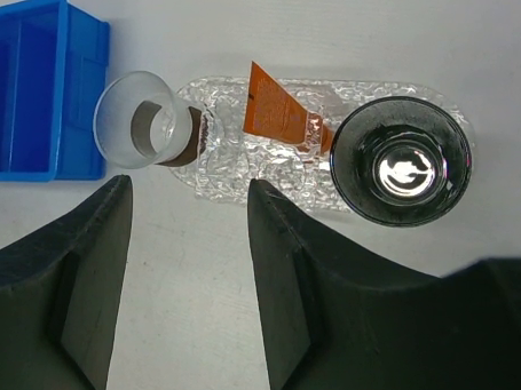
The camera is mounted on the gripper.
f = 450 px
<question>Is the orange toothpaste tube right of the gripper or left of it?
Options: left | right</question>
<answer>right</answer>
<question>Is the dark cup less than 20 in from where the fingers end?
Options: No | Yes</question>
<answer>Yes</answer>
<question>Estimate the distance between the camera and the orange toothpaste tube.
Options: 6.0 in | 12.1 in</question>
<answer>12.1 in</answer>
